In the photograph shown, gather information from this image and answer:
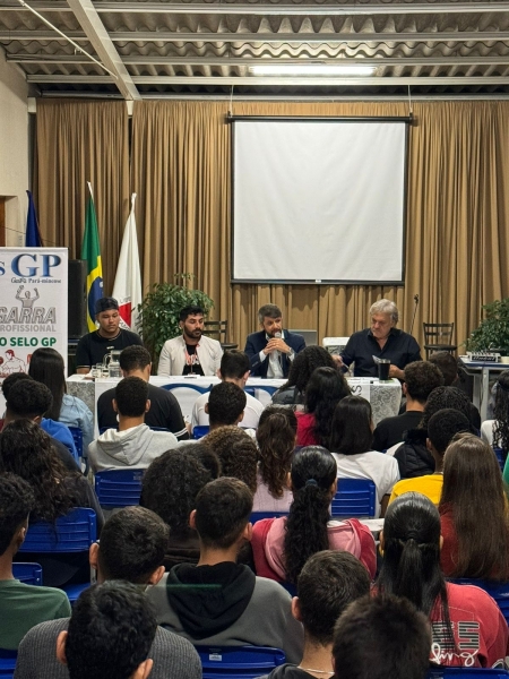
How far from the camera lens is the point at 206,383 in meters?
6.97

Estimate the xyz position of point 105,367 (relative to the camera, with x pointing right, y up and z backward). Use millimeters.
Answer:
(-1117, -208, -7180)

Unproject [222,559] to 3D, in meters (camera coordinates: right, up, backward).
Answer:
(-0.09, -0.60, -2.62)

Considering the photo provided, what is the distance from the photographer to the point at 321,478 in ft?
10.3

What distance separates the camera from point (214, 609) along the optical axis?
242 cm

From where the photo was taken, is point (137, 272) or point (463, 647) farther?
point (137, 272)

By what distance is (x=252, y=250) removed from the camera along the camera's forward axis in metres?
11.8

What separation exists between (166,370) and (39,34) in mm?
3964

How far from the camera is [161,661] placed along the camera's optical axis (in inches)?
78.3

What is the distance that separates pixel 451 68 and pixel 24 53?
4.75 metres

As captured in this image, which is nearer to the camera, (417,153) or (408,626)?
(408,626)

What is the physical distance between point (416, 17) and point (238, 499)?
757 centimetres

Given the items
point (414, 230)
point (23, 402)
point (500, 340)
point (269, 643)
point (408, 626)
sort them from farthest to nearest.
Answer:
1. point (414, 230)
2. point (500, 340)
3. point (23, 402)
4. point (269, 643)
5. point (408, 626)

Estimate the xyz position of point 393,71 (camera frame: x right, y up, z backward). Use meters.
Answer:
(1.60, 3.08, -11.02)

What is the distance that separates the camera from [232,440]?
3639 mm

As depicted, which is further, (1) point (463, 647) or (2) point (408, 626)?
(1) point (463, 647)

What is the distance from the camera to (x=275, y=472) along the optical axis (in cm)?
369

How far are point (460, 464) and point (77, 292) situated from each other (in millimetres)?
8323

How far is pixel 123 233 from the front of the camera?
11.9 metres

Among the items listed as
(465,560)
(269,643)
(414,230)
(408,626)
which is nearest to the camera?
(408,626)

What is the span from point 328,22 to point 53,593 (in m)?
7.86

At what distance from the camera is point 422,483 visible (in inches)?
136

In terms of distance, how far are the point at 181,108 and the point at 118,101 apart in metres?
0.80
